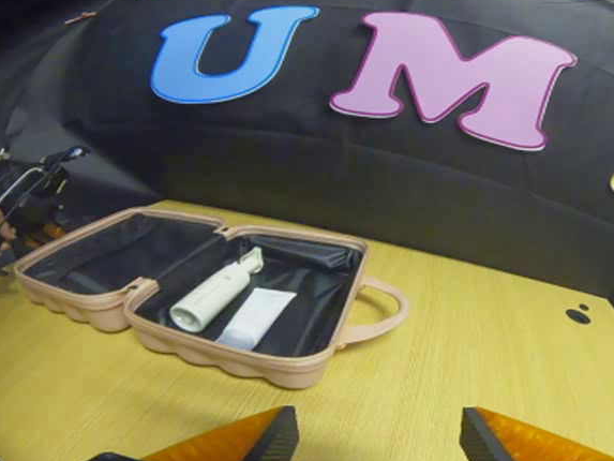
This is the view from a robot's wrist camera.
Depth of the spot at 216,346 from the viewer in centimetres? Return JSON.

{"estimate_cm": 29.1}

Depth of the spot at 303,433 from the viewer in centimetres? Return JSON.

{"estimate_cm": 23.3}

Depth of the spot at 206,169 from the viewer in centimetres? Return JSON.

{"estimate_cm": 71.9}

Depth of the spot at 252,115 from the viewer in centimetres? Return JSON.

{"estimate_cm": 59.9}

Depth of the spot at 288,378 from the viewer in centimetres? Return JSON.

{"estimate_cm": 27.9}

